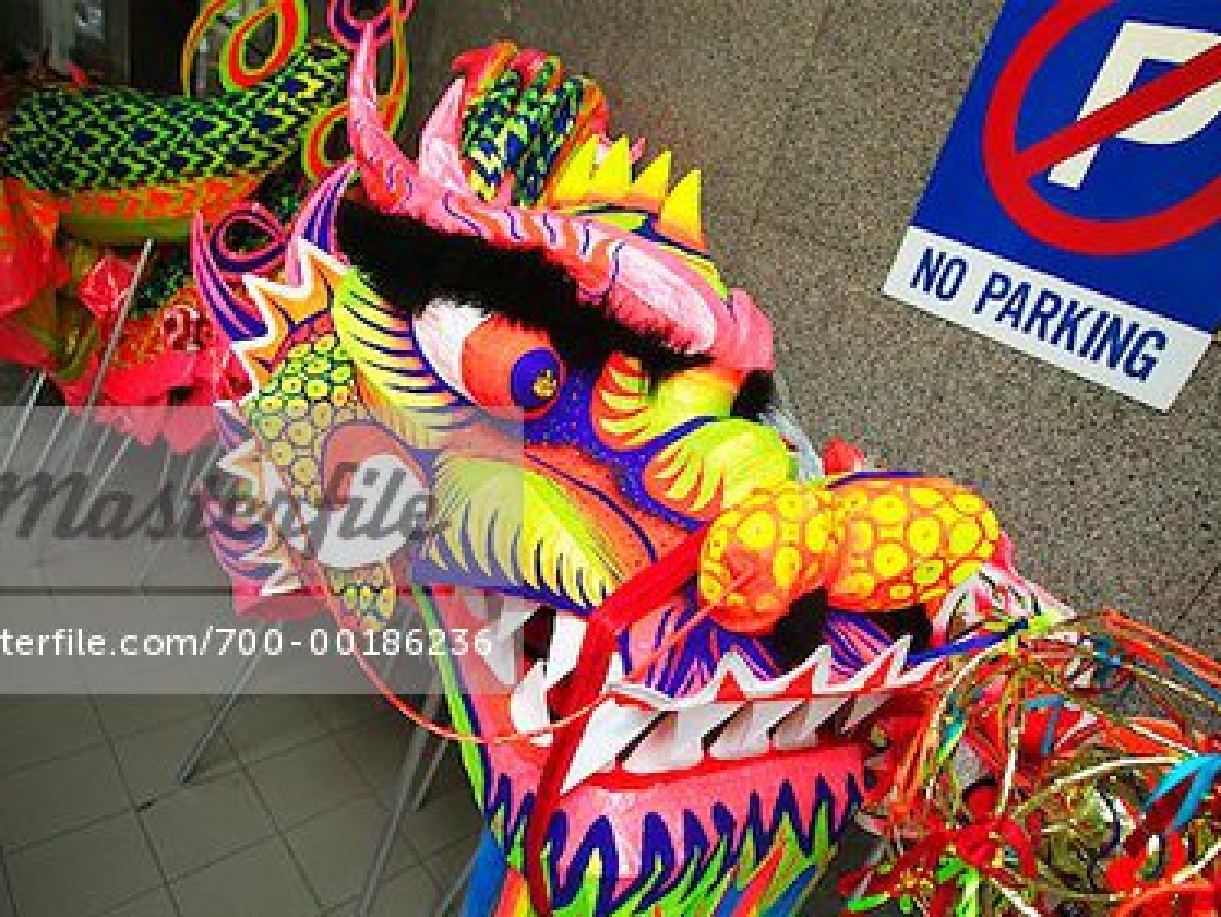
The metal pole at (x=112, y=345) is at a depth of 203.7cm.
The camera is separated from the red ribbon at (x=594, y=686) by 90.0cm.
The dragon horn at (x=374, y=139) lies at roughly 115.5cm from the camera.
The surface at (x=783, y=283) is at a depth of 152.7cm.
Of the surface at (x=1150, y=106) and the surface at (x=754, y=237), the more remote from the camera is the surface at (x=754, y=237).
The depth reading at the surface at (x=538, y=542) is 96.6cm.
